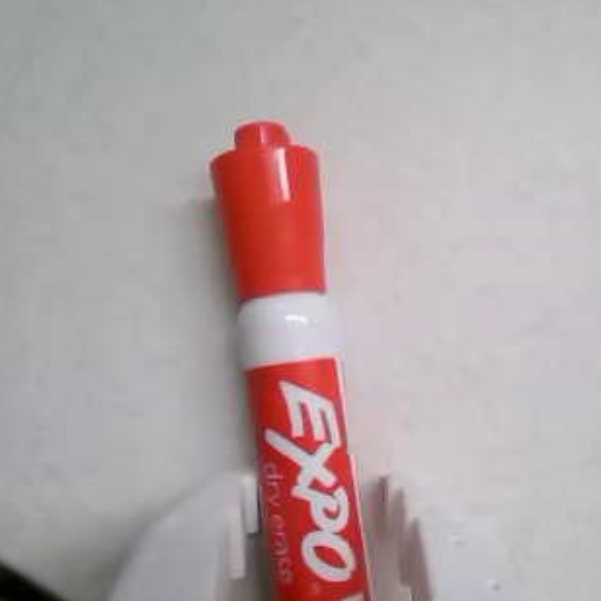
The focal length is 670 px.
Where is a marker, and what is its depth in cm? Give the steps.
Pixel: (266, 182)
Opposite edges: (257, 443), (346, 432)
Size in the image = √((346 − 257)² + (443 − 432)²) = 90 px
Physical size ≈ 1.6 cm
Distance from the camera = focal length × physical size ÷ size in the image = 670 × 1.6 ÷ 90 = 11.9 cm
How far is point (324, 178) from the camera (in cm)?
12.9
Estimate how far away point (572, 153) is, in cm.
12.9
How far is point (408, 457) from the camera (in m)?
0.131
